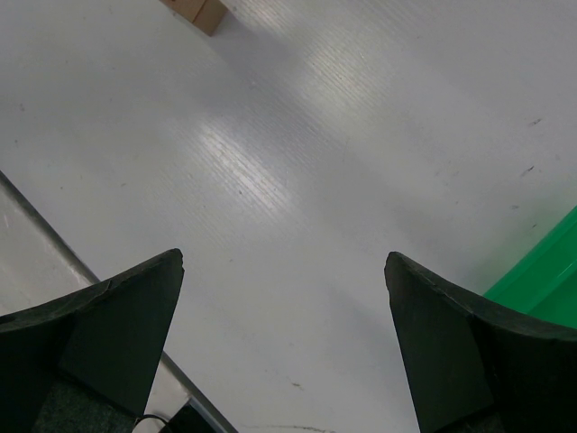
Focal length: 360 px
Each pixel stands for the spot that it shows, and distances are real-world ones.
dist pixel (29, 54) to pixel (517, 138) - 0.50 m
pixel (423, 269)-pixel (261, 31) closer to camera - Pixel (423, 269)
farthest of pixel (395, 159) and pixel (296, 359) - Pixel (296, 359)
farther object (pixel (517, 138) | pixel (29, 54)) - Pixel (29, 54)
viewer distance to pixel (521, 116) - 0.27 m
Euclidean distance pixel (395, 159) to pixel (521, 116) - 0.10 m
line length pixel (423, 269) to pixel (261, 31) - 0.28 m
